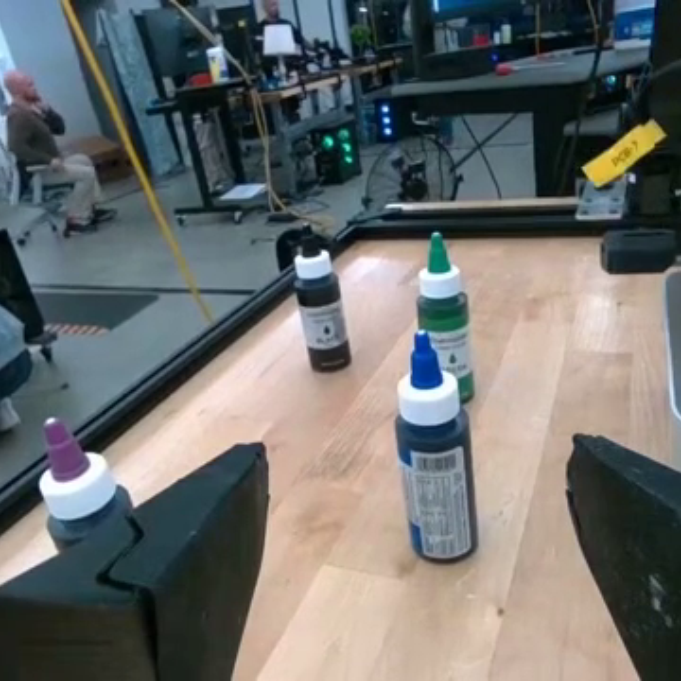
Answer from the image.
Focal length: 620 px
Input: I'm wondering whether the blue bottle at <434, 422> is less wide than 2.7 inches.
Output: Yes
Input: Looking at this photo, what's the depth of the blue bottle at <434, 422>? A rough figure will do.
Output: 11 inches
